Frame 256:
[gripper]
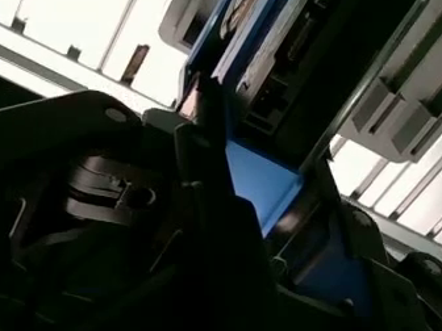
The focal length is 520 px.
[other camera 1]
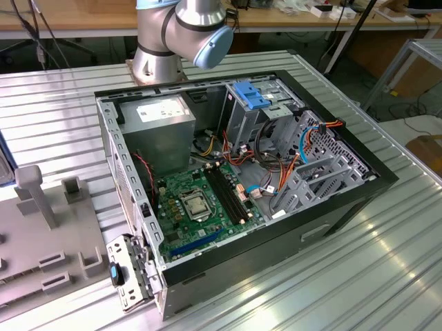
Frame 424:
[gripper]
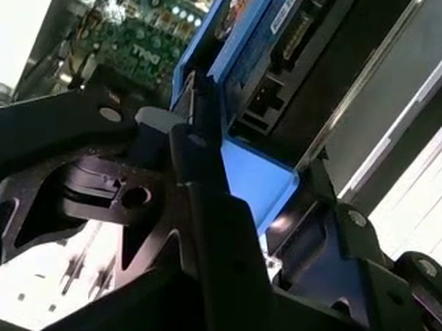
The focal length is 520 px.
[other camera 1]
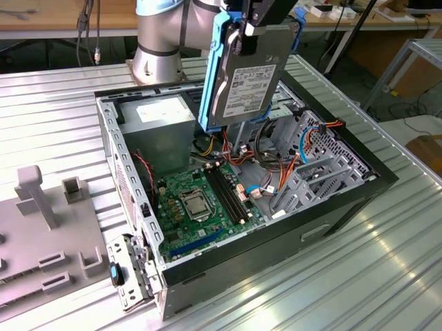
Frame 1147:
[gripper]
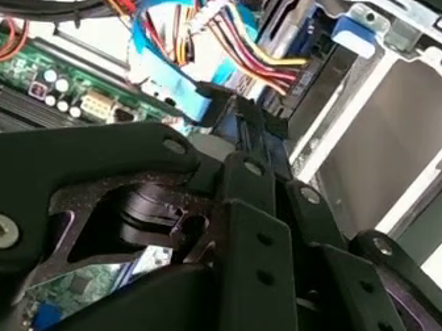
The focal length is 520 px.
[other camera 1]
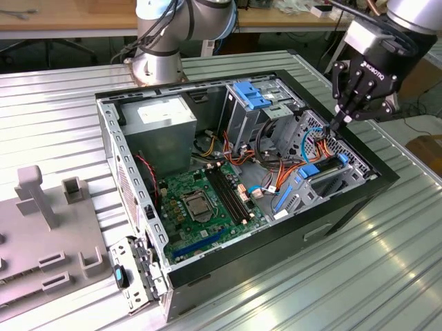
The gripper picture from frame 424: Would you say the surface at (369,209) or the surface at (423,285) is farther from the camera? surface at (369,209)
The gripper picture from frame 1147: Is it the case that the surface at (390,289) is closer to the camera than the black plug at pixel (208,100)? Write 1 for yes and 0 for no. 1
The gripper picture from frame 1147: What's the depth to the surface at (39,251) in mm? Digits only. 70
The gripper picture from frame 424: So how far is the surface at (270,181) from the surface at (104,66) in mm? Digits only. 337
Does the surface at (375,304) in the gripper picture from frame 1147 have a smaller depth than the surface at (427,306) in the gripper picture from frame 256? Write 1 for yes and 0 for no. 1
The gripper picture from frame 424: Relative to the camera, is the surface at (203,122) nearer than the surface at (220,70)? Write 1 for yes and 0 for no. 1
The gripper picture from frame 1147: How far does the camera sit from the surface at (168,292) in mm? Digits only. 81
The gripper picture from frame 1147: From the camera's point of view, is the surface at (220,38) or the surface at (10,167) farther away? surface at (220,38)
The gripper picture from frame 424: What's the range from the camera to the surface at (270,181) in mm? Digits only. 136
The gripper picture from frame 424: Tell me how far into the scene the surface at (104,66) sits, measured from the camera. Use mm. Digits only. 442
